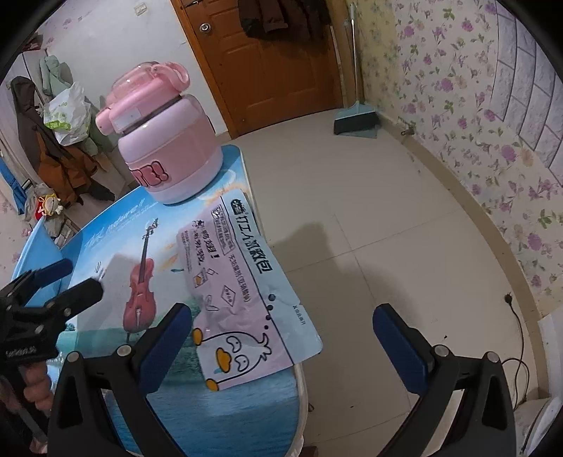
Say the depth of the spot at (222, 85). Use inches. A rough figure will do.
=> 44 inches
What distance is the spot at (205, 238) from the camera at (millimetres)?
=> 160 millimetres
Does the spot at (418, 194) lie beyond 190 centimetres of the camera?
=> Nope
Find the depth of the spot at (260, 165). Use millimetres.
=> 1170 millimetres
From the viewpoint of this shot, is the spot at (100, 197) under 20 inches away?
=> Nope
